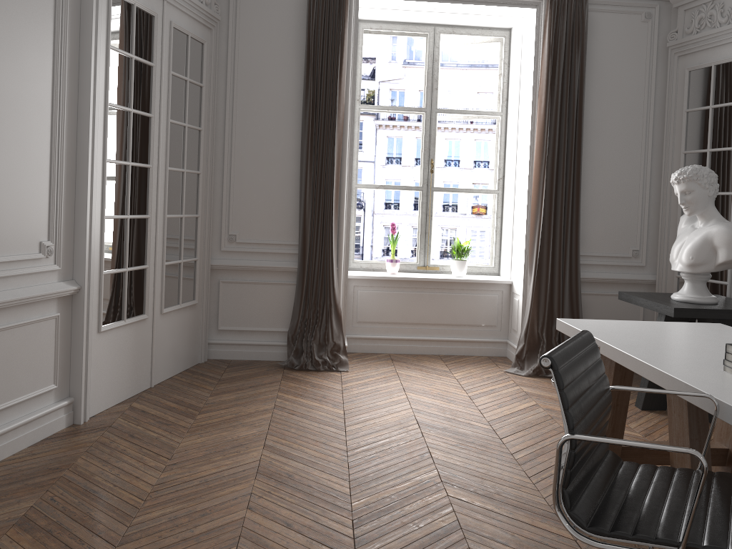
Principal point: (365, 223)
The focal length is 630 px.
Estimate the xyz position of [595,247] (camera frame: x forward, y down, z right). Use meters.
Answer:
(5.36, 0.21, 1.94)

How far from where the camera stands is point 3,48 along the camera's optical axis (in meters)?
3.00

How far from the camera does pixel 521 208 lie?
17.9 feet

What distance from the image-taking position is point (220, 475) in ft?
9.79

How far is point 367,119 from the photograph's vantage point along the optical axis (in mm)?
8726

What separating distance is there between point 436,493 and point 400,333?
9.04ft

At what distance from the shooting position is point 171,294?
4539mm

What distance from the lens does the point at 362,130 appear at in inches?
344

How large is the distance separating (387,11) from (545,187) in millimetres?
2061

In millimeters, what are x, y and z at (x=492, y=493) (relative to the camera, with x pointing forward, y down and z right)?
(2912, 1246, 585)

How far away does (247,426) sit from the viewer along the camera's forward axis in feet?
12.0

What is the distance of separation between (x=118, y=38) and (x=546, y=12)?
3.33 metres

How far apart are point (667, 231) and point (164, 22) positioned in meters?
4.21

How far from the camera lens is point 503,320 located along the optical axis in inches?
224

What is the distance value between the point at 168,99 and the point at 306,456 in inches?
101

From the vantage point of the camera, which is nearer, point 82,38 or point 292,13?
point 82,38

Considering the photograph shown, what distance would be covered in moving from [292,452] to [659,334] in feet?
6.31

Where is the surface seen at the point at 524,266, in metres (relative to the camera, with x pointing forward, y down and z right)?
(5.32, 0.37, 1.33)

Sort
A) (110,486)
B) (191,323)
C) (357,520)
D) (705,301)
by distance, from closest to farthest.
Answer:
(357,520) < (110,486) < (705,301) < (191,323)

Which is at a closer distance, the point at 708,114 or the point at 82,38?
the point at 82,38

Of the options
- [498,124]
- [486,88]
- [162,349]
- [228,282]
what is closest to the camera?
[162,349]

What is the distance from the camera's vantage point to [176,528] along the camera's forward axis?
2.49 metres
